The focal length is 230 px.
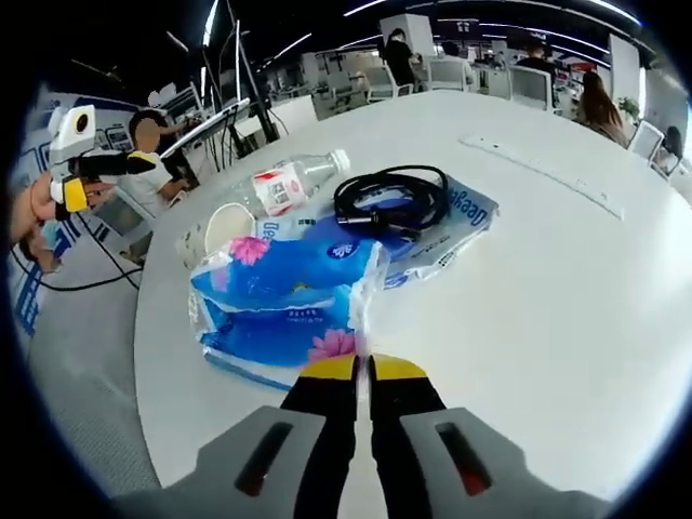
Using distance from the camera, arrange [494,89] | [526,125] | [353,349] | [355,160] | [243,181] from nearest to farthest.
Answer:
1. [353,349]
2. [243,181]
3. [355,160]
4. [526,125]
5. [494,89]

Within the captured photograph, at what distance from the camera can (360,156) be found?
0.34m

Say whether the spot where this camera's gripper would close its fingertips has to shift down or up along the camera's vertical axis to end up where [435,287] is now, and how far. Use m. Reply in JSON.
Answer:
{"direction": "up", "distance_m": 0.031}

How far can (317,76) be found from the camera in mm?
4053

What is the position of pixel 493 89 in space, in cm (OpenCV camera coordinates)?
(299.7, -362.2, 337.2)

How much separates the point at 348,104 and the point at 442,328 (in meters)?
4.91

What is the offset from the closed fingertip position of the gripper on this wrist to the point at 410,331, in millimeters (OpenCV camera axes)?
(22, -5, 10)

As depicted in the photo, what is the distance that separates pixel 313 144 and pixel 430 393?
0.48m

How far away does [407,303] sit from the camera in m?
0.15

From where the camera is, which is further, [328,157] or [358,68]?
[358,68]

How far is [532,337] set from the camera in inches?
4.29

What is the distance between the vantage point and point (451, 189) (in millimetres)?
195

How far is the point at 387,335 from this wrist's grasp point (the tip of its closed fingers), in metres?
0.01

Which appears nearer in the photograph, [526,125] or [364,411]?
[364,411]

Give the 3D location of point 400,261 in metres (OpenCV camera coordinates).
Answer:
(0.031, 0.006, 0.165)

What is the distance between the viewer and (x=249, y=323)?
12.8cm

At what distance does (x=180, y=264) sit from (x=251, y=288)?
0.691 feet

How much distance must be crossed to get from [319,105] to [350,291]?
17.397 ft

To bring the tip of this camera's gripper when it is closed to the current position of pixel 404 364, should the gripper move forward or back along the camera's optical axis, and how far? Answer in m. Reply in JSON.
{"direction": "back", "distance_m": 0.037}

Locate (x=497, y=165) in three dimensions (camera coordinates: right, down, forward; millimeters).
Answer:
(191, -119, 253)

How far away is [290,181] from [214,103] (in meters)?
1.31

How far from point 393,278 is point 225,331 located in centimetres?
12.5

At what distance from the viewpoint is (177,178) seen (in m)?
1.09

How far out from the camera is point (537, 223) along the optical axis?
17.2 cm

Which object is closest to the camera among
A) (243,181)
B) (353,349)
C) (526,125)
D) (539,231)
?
(353,349)

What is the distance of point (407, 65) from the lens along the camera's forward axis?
2327mm

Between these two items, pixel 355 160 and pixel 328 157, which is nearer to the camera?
pixel 328 157
